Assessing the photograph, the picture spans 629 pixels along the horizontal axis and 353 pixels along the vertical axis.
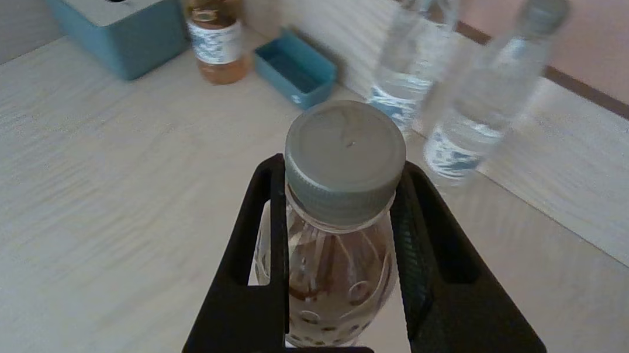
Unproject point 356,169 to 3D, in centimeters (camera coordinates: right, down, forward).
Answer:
(1.2, -0.2, 10.8)

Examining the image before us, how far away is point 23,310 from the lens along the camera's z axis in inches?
13.64

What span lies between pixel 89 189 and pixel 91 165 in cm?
3.5

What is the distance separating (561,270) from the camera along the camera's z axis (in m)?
0.394

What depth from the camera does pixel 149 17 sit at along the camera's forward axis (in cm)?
48.6

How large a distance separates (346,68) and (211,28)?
0.179m

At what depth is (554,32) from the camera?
27.9 cm

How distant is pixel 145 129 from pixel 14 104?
0.184 m

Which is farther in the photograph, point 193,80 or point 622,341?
point 193,80

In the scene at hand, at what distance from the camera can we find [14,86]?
1.667ft

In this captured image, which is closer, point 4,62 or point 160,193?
point 160,193

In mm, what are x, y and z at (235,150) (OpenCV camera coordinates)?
(-98, -31, 464)

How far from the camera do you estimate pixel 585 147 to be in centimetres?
35.8

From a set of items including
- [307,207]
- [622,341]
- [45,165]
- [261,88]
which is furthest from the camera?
[261,88]

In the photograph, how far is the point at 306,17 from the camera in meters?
0.502

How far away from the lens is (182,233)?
0.399 metres

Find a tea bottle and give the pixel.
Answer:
(334, 254)

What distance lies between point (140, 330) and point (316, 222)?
0.314 metres
